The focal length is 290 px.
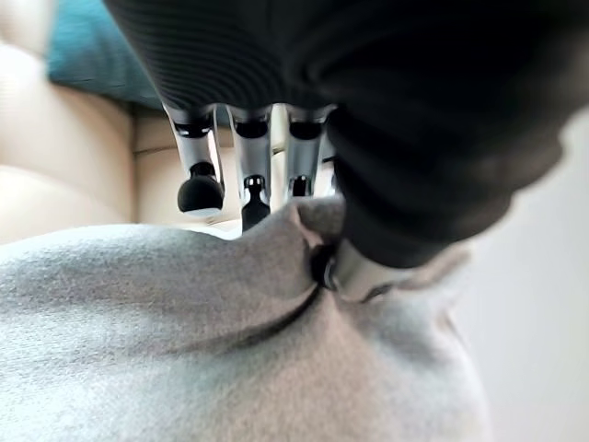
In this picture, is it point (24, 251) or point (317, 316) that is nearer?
point (24, 251)

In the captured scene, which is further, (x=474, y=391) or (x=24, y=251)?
(x=474, y=391)

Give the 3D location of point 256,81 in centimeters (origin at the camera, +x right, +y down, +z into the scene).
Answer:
(-1.1, -4.0, 7.4)

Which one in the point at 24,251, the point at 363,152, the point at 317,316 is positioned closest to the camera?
the point at 363,152

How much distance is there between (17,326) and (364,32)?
117 millimetres

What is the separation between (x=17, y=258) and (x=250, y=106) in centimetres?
8.1

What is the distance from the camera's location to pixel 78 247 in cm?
9.1

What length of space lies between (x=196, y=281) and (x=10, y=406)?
0.06 metres

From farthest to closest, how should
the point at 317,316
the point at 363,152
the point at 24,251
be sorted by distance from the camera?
the point at 317,316
the point at 24,251
the point at 363,152

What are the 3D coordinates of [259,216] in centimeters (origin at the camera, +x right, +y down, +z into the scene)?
(-2.2, -1.1, 15.3)

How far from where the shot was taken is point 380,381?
0.393ft

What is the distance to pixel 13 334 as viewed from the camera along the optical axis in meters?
0.08

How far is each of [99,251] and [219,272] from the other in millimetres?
38

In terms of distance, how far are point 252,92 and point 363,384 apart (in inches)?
4.40

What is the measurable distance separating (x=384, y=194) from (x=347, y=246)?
0.087ft

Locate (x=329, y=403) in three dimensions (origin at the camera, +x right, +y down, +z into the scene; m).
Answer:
(0.011, 0.061, 0.106)

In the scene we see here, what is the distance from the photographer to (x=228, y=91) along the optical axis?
80mm

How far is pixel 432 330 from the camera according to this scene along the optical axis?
142 mm

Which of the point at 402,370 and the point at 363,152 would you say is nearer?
the point at 363,152

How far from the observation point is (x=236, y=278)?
10.2 cm

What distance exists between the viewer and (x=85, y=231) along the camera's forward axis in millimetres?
97

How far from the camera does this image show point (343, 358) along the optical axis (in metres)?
0.12

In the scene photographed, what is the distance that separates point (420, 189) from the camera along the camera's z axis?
2.36 inches
